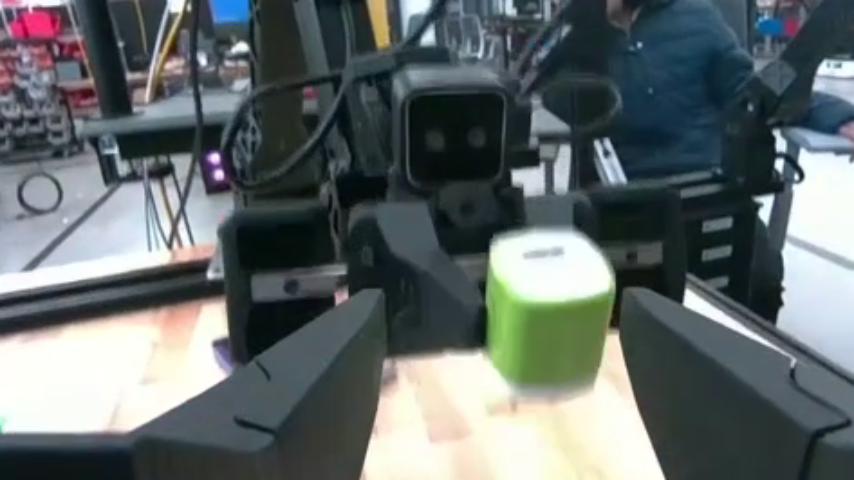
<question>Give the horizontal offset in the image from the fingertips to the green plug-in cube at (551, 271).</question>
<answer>Right: 1.1 centimetres.</answer>
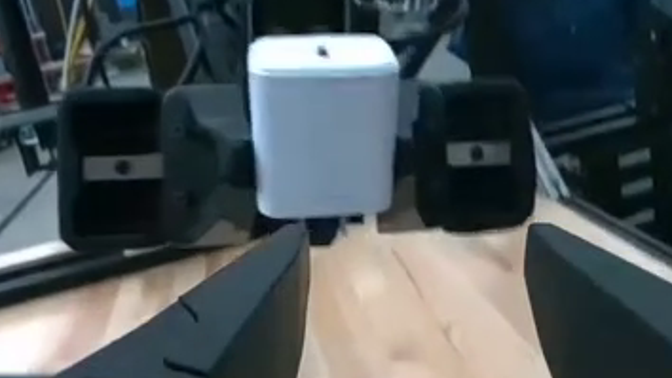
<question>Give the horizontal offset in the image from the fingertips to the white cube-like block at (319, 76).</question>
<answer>Left: 2.1 centimetres.</answer>
